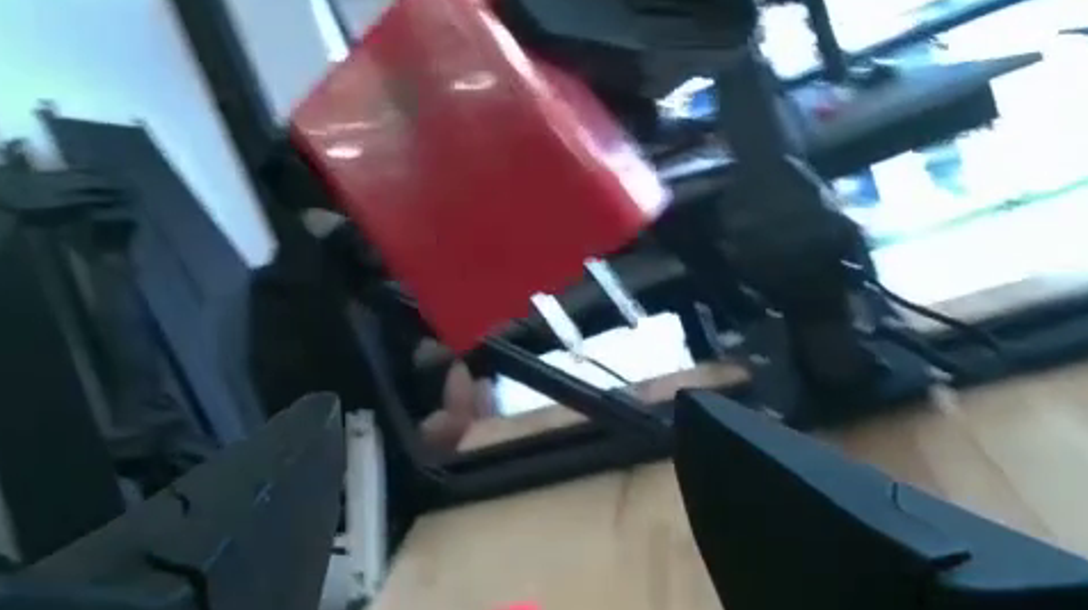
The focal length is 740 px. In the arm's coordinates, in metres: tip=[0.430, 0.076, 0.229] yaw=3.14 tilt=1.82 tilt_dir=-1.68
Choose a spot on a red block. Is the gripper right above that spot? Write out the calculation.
Red block: at (490, 177)
Going straight down, the gripper lands: below the image
Offset right in the image: about 0.011 m
Offset up in the image: about 0.021 m
Image right, in the arm's axes = (cos(yaw), sin(yaw)) = (cos(3.14), sin(3.14)) = (-1.000, 0.002)
Image up, in the arm's axes = (-sin(yaw), cos(yaw)) = (-0.002, -1.000)
Move = offset right * image right + offset up * image up = 0.011 * (-1.000, 0.002) + 0.021 * (-0.002, -1.000) = (-0.011, -0.021) m
Goal = tip + move = (0.430, 0.076) + (-0.011, -0.021) = (0.419, 0.055) m
Length of the move = sqrt((-0.011)^2 + (-0.021)^2) = 0.024 m
Lined up (within 0.02 m)? 0.024 >= 0.02, so no
